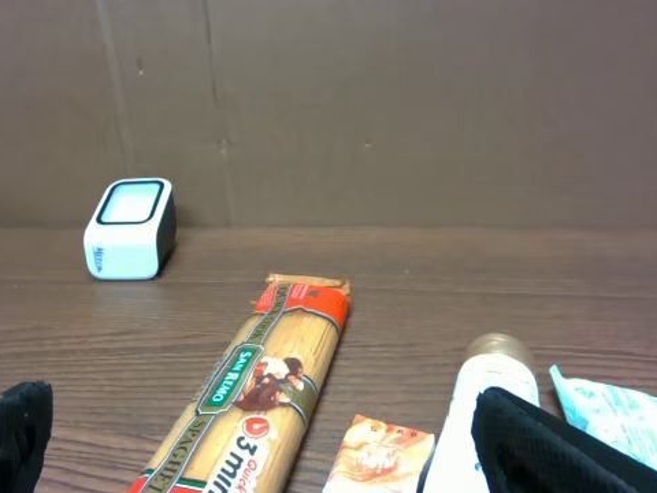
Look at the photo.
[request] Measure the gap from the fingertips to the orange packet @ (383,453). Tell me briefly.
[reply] My estimate: 7.8 inches.
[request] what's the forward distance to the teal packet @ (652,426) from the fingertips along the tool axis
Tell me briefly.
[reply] I'd say 5.0 inches.
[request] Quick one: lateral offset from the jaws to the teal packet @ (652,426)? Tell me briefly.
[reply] 9.3 inches right, roughly.
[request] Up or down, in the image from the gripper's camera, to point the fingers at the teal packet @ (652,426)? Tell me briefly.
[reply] It's down.
